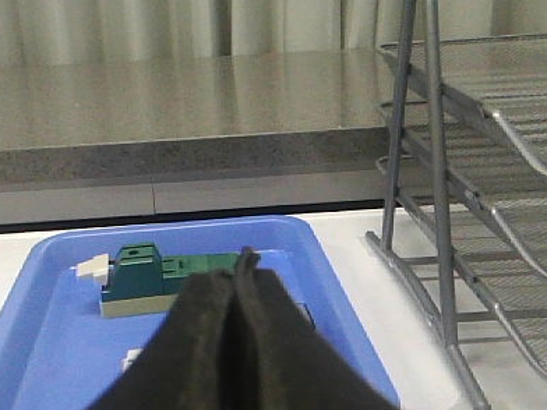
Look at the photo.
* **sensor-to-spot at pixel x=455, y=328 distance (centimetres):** 50
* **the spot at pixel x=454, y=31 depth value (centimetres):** 137
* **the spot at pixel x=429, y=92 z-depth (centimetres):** 47
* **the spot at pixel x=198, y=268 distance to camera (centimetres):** 57
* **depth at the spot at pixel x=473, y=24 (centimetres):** 136
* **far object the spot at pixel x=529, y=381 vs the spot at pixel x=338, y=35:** spot at pixel x=338, y=35
